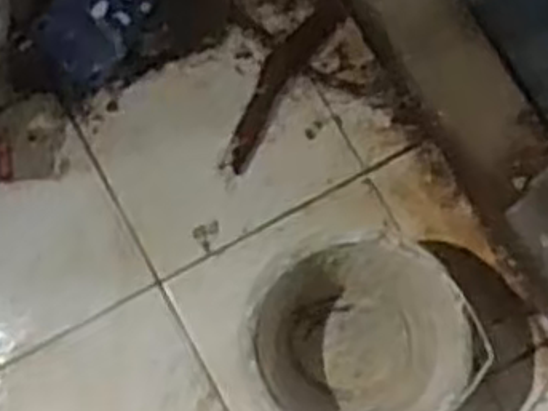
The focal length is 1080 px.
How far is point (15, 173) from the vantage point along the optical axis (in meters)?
1.387

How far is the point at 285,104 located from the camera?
4.672 ft

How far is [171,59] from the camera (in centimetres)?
141.2

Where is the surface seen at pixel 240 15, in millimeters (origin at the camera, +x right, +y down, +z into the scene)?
(-45, -255, 1449)

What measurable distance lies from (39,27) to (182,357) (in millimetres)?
450

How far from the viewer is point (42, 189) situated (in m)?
1.391

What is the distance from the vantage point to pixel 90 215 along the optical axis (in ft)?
4.555

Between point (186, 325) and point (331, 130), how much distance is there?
315 millimetres

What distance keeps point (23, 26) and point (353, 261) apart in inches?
20.10

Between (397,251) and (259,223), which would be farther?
(259,223)

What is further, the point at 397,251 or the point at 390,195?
the point at 390,195

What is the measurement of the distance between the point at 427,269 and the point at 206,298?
12.27 inches

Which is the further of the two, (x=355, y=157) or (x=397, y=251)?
(x=355, y=157)

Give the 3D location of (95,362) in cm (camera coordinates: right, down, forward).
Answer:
(-22.4, 19.6, 136.4)

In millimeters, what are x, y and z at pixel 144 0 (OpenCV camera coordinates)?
(-161, -255, 1351)

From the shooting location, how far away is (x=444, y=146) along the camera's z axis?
1.397 m

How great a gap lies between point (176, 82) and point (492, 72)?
0.408 metres

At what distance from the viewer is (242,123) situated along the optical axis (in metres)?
1.415

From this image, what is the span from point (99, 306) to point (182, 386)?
149mm

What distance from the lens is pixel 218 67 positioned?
4.685ft

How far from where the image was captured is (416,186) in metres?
1.400
